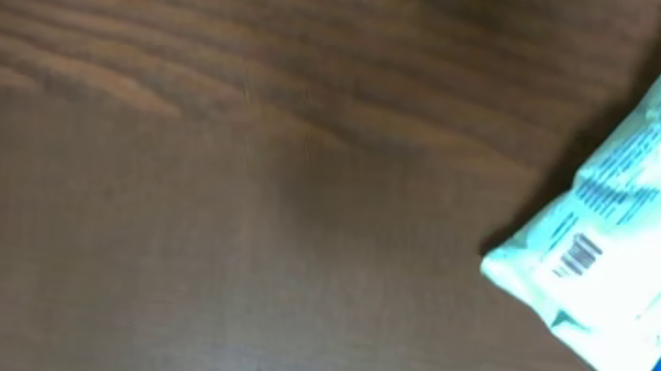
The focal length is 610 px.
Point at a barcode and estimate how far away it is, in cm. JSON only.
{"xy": [581, 255], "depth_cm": 24.0}
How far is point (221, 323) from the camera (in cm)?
26.0
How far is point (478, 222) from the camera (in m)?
0.265
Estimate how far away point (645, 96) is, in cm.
27.0
